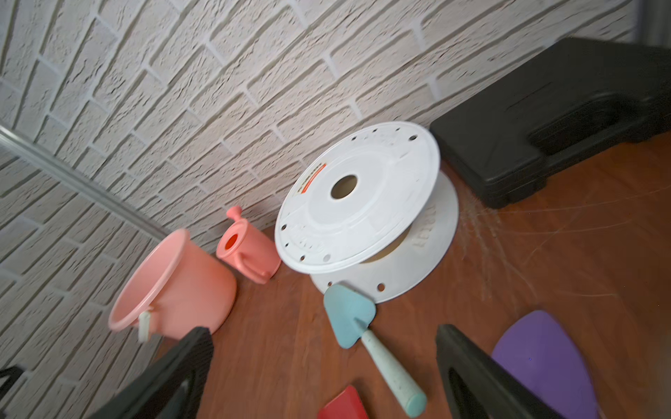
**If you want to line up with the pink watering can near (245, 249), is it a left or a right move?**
Left

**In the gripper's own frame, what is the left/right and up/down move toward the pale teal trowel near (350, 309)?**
Right: 37 millimetres, down: 205 millimetres

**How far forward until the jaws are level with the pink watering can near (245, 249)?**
343 millimetres

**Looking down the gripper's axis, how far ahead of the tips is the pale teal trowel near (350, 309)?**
196 millimetres

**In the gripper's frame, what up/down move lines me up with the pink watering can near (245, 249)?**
Down: 209 millimetres

